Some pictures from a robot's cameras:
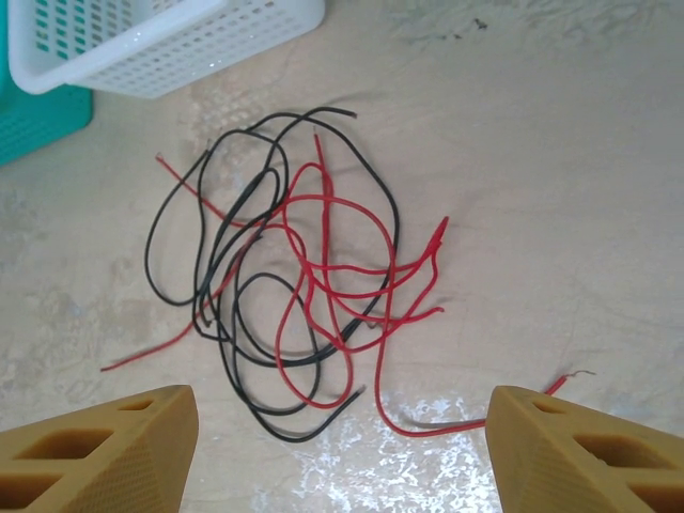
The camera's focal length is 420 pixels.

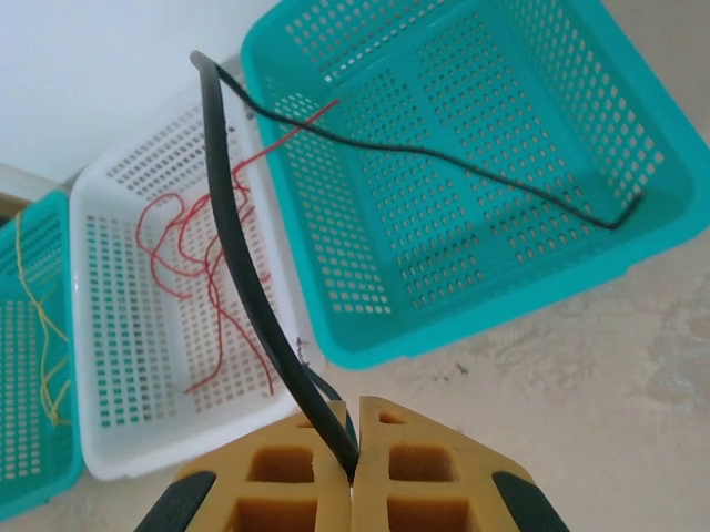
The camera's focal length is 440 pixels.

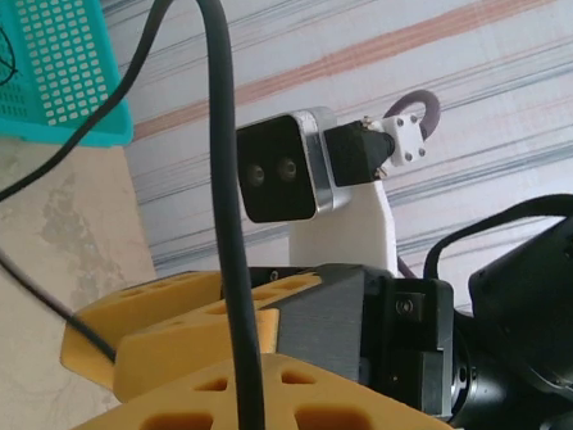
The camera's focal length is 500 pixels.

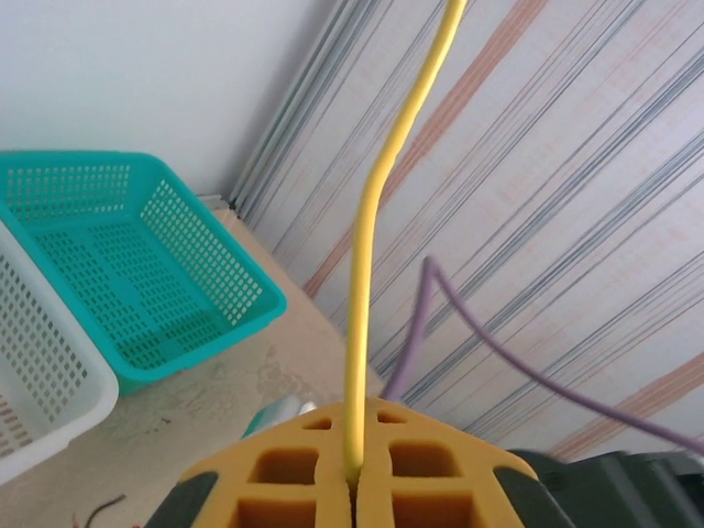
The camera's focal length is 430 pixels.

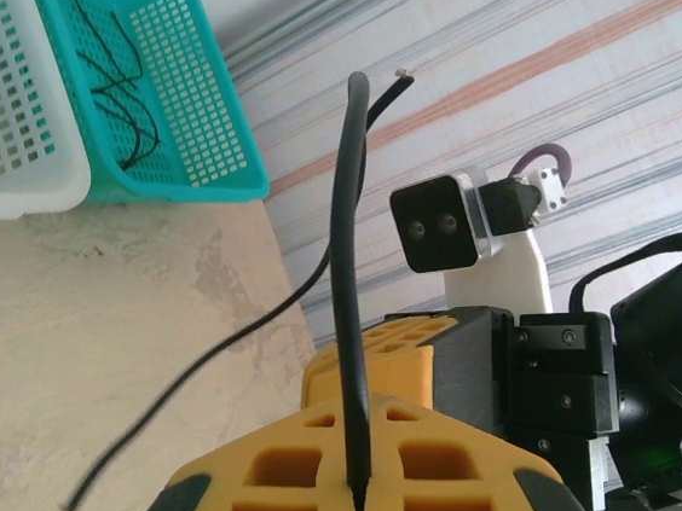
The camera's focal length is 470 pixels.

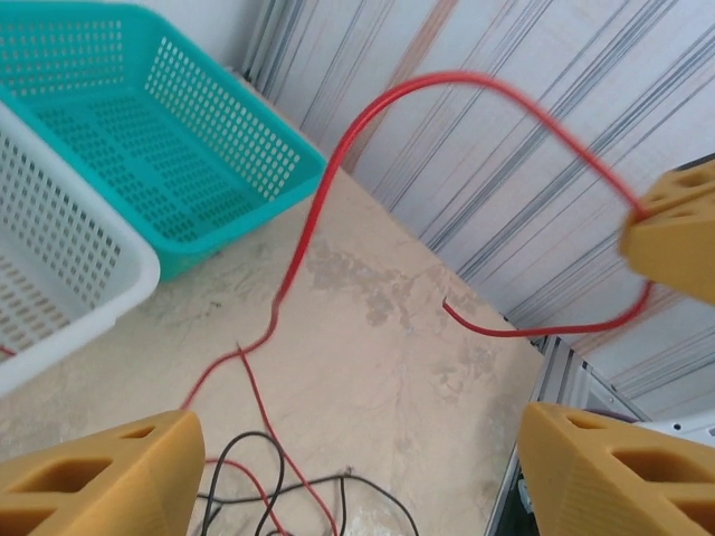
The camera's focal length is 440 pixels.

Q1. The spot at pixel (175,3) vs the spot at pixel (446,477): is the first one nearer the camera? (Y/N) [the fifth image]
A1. N

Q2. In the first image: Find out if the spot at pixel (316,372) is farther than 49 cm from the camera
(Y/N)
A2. N

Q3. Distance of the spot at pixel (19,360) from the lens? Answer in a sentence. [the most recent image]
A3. The estimated depth of the spot at pixel (19,360) from the camera is 25.8 cm.

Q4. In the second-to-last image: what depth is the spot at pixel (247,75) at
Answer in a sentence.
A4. The image puts the spot at pixel (247,75) at a depth of 88.1 cm.

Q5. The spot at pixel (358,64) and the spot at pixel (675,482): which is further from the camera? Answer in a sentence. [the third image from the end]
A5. Of the spot at pixel (358,64) and the spot at pixel (675,482), the camera is farther from the spot at pixel (358,64).

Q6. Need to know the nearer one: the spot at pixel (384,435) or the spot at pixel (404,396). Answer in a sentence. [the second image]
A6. Between the spot at pixel (384,435) and the spot at pixel (404,396), the one that comes first in depth is the spot at pixel (384,435).

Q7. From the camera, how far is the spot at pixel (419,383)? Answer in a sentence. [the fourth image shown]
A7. Seen from the camera, the spot at pixel (419,383) lies at a depth of 82.0 cm.

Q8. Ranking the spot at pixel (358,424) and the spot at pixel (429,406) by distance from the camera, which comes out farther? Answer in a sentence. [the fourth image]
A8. Between the spot at pixel (429,406) and the spot at pixel (358,424), the one that lies farther from the camera is the spot at pixel (429,406).

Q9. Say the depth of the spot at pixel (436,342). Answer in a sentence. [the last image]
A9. The camera is separated from the spot at pixel (436,342) by 60.1 cm.

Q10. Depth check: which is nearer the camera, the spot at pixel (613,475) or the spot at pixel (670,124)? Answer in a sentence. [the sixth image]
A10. Looking at the spot at pixel (613,475) and the spot at pixel (670,124), the camera sits closer to the spot at pixel (613,475).

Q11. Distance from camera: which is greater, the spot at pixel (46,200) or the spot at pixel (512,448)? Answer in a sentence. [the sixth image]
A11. Of the spot at pixel (46,200) and the spot at pixel (512,448), the more distant from the viewpoint is the spot at pixel (512,448).

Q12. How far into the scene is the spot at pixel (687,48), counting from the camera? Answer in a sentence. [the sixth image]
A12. From where the picture was taken, the spot at pixel (687,48) is about 51.6 cm away.

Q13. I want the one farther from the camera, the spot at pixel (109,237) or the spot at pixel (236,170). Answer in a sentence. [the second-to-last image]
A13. Of the spot at pixel (109,237) and the spot at pixel (236,170), the camera is farther from the spot at pixel (236,170).

